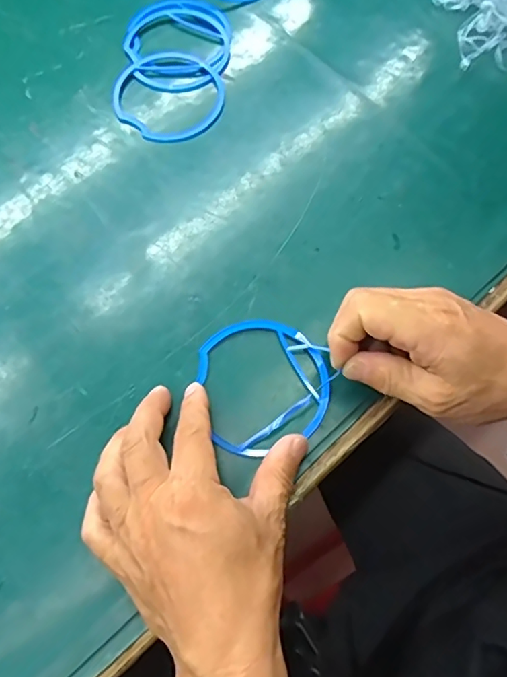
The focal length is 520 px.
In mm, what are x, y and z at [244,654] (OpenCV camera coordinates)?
(-4, 147, 242)

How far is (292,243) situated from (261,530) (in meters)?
0.212

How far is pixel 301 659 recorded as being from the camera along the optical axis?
288 millimetres

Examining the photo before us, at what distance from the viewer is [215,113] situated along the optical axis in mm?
438

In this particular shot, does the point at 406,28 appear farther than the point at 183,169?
Yes

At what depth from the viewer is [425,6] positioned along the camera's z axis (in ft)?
1.587

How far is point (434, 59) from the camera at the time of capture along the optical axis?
457mm

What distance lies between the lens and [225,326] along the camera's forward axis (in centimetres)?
36.9

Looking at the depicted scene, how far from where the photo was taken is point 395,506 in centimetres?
54.6

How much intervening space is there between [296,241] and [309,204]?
34 mm

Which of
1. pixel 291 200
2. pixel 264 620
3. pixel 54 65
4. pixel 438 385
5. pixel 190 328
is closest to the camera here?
pixel 264 620

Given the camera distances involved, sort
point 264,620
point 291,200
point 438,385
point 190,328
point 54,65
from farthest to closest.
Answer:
point 54,65, point 291,200, point 190,328, point 438,385, point 264,620

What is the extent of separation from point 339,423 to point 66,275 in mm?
224

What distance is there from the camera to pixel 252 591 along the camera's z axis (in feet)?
0.842

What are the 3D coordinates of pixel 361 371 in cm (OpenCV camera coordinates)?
(6.6, 2.0, 31.7)

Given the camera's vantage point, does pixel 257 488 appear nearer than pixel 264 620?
No

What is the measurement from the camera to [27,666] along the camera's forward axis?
29.2cm

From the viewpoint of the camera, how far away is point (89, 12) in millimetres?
487

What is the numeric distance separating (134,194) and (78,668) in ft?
1.055

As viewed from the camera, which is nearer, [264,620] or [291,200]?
[264,620]

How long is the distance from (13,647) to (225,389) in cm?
19.3

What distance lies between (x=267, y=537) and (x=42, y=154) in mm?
348

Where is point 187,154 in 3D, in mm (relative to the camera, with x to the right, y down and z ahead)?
(-54, -151, 426)
